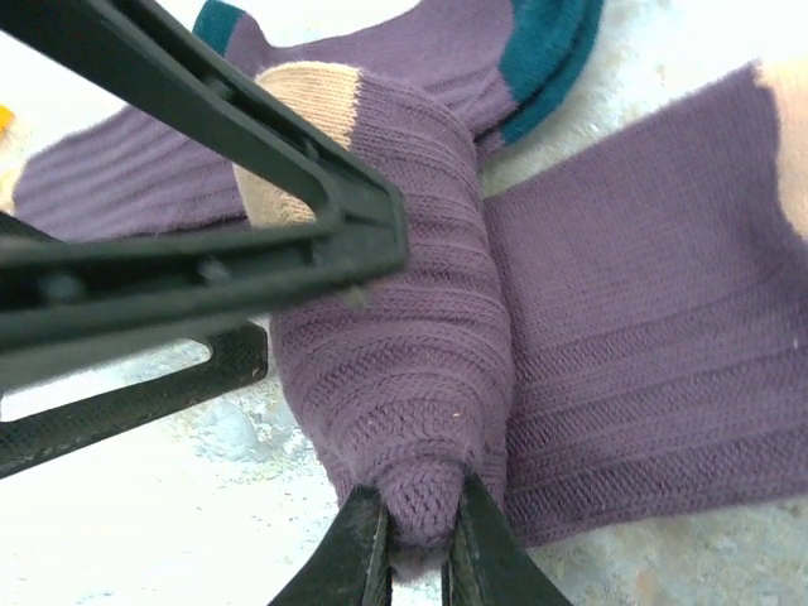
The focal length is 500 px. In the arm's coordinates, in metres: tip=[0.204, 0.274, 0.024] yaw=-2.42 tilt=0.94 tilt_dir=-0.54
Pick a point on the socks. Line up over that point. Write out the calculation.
Socks: at (404, 380)
Spot straight below the gripper: (454, 491)
Offset right in the image ≈ 0.004 m
Offset up in the image ≈ 0.017 m
Image right, in the arm's axes = (cos(yaw), sin(yaw)) = (cos(-2.42), sin(-2.42)) = (-0.751, -0.661)
Image up, in the arm's axes = (-sin(yaw), cos(yaw)) = (0.661, -0.751)
Move = offset right * image right + offset up * image up = 0.004 * (-0.751, -0.661) + 0.017 * (0.661, -0.751) = (0.008, -0.015) m
Target = tip + move = (0.204, 0.274) + (0.008, -0.015) = (0.212, 0.259) m
Distance to move = sqrt(0.008^2 + (-0.015)^2) = 0.017 m
Already lined up (within 0.02 m)? 0.017 < 0.02, so yes
